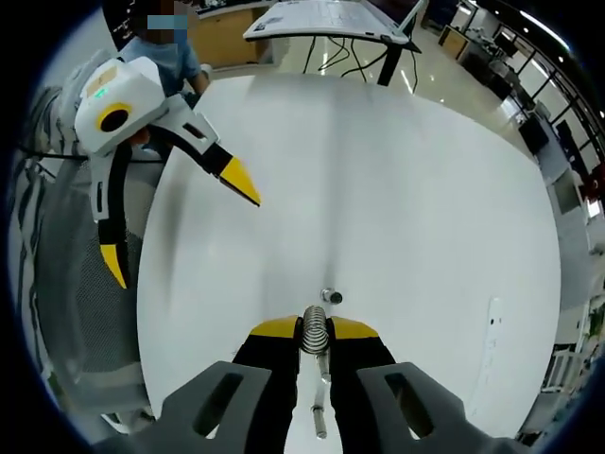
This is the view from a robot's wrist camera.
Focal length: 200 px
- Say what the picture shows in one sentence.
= The picture shows a gripper holding a metal spring above a white table, with another white and black gripper at the upper left and an office-like room in the background.
- Point x=368, y=143 vs the point at x=331, y=296: how much deeper into the scene is the first (mm)? Digits only.
= 117
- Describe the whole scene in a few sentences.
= A gripper with yellow-tipped black fingers holds a coiled metal spring over a white table, with small metal cylindrical pieces nearby. At the upper left, a second gripper with a white body and yellow tips is near a seated person. Behind the table are a laptop on another table, loose cables and a bright indoor workspace.
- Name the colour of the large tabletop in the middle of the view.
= The tabletop is white.
